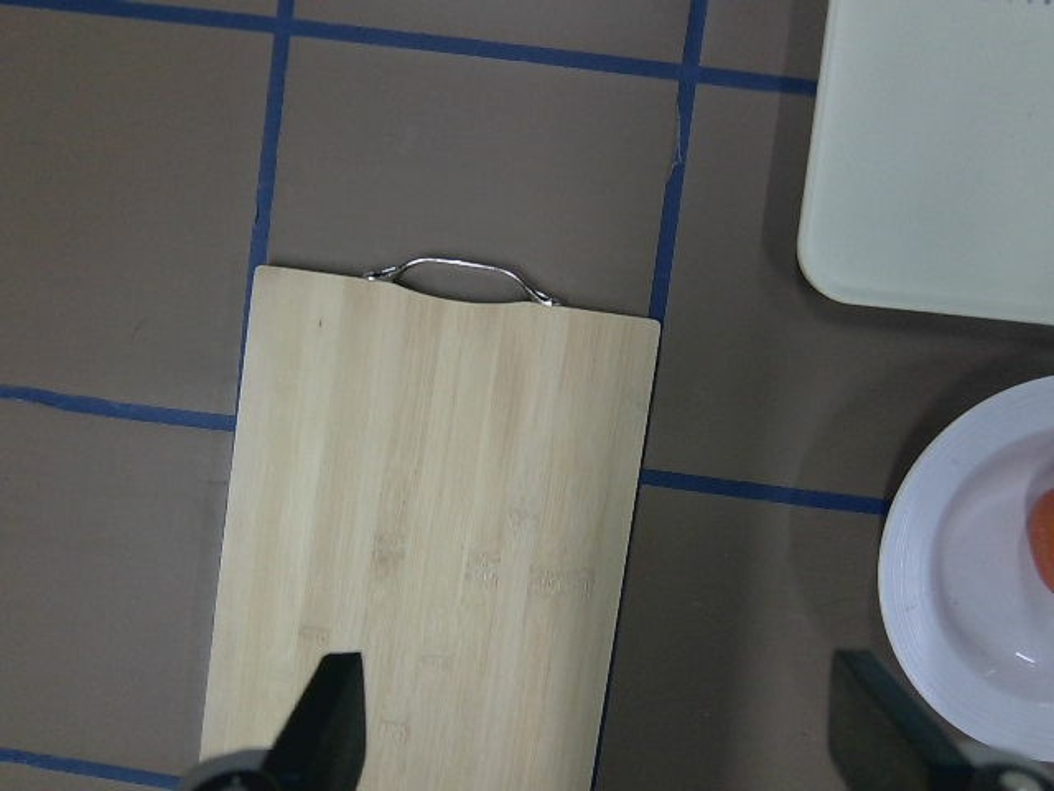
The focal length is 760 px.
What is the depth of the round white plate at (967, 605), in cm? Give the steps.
Physical span ~ 18.4 cm
Edge pixels: (966, 414), (966, 732)
Apparent span = 732 - 414 = 318 px
Distance from the camera = focal length * physical span / apparent span = 760 * 18.4 / 318 = 44.0 cm
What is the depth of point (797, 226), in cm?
44.9
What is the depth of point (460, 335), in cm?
45.8
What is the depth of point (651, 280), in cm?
45.6
